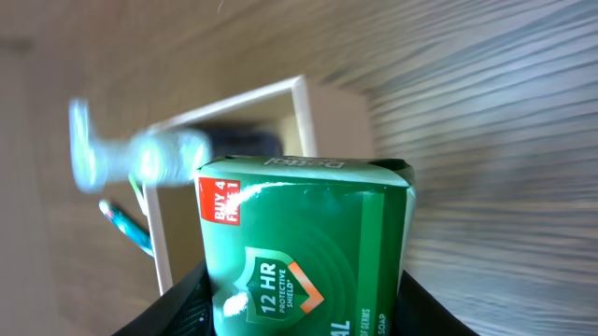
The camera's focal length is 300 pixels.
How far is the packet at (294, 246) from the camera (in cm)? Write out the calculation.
Real size ≈ 5.0 cm
Endpoints: (205, 246), (405, 246)
Size in pixels = 405 − 205 = 200 px
Distance = focal length × real size ÷ size in pixels = 300 × 5.0 ÷ 200 = 7.5 cm
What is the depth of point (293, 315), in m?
0.077
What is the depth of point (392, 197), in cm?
6.4
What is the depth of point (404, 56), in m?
0.236
